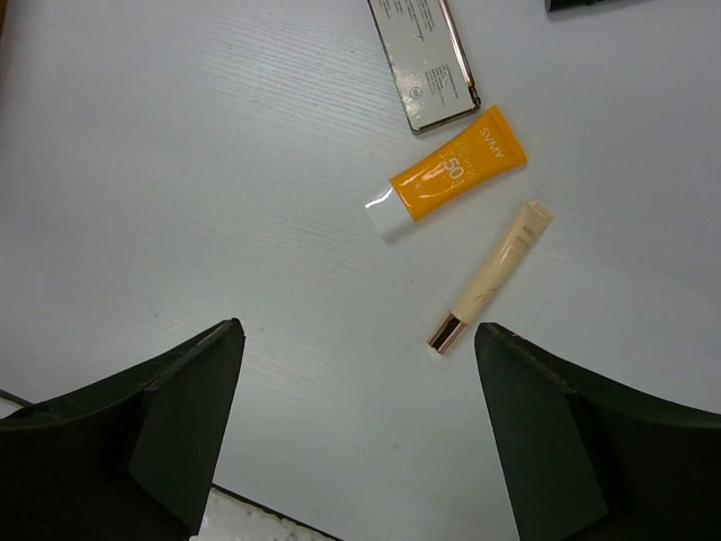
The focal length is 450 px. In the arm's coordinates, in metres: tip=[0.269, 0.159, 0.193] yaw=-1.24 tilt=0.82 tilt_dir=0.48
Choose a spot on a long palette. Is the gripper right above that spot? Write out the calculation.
Long palette: at (424, 62)
Going straight down, the gripper lands at: (402, 284)
Gap right in the image ≈ 0.018 m
Gap up in the image ≈ 0.159 m
Image right, in the arm's axes = (cos(yaw), sin(yaw)) = (cos(-1.24), sin(-1.24)) = (0.325, -0.946)
Image up, in the arm's axes = (-sin(yaw), cos(yaw)) = (0.946, 0.325)
Move = gap right × image right + gap up × image up = 0.018 × (0.325, -0.946) + 0.159 × (0.946, 0.325) = (0.156, 0.035) m
Goal = tip + move = (0.269, 0.159) + (0.156, 0.035) = (0.425, 0.194) m
Distance to move = √(0.156² + 0.035²) = 0.160 m
Lined up (within 0.02 m)? 0.160 ≥ 0.02, so no
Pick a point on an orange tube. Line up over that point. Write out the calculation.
Orange tube: at (450, 176)
Going straight down, the gripper lands at: (402, 284)
Gap right in the image ≈ 0.035 m
Gap up in the image ≈ 0.077 m
Image right, in the arm's axes = (cos(yaw), sin(yaw)) = (cos(-1.24), sin(-1.24)) = (0.325, -0.946)
Image up, in the arm's axes = (-sin(yaw), cos(yaw)) = (0.946, 0.325)
Move = gap right × image right + gap up × image up = 0.035 × (0.325, -0.946) + 0.077 × (0.946, 0.325) = (0.084, -0.008) m
Goal = tip + move = (0.269, 0.159) + (0.084, -0.008) = (0.353, 0.151) m
Distance to move = √(0.084² + (-0.008)²) = 0.084 m
Lined up to begin with (within 0.02 m)? 0.084 ≥ 0.02, so no
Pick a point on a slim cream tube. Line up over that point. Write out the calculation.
Slim cream tube: at (489, 276)
Going straight down, the gripper lands at: (402, 284)
Gap right in the image ≈ 0.062 m
Gap up in the image ≈ 0.007 m
Image right, in the arm's axes = (cos(yaw), sin(yaw)) = (cos(-1.24), sin(-1.24)) = (0.325, -0.946)
Image up, in the arm's axes = (-sin(yaw), cos(yaw)) = (0.946, 0.325)
Move = gap right × image right + gap up × image up = 0.062 × (0.325, -0.946) + 0.007 × (0.946, 0.325) = (0.027, -0.056) m
Goal = tip + move = (0.269, 0.159) + (0.027, -0.056) = (0.296, 0.103) m
Distance to move = √(0.027² + (-0.056)²) = 0.062 m
Lined up to begin with (within 0.02 m)? 0.062 ≥ 0.02, so no
